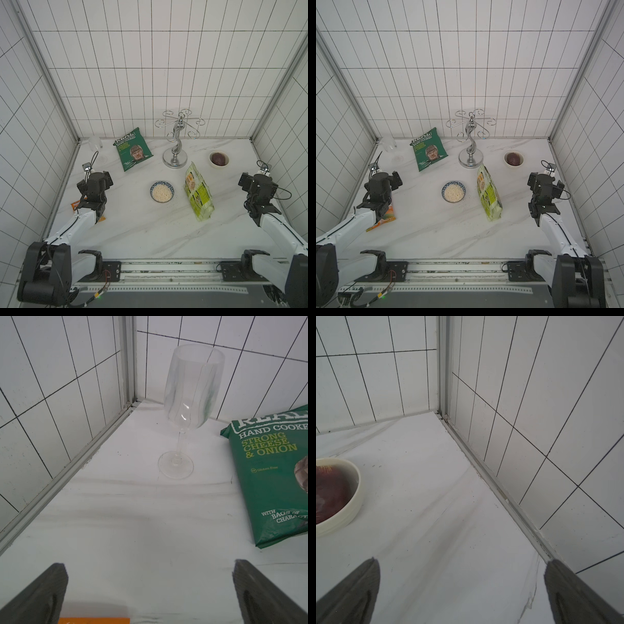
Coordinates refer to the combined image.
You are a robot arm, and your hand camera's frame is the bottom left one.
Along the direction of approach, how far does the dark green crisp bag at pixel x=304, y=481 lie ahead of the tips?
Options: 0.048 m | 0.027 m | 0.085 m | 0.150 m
0.150 m
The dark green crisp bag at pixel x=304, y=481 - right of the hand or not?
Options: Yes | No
Yes
